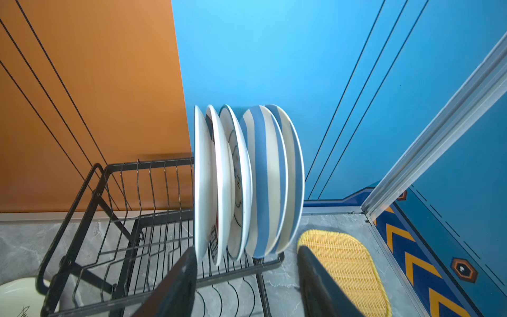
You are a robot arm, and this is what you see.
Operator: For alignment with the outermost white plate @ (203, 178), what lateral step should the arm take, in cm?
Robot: Something like 4.2 centimeters left.
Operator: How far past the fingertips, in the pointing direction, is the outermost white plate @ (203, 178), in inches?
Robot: It's 3.0 inches.
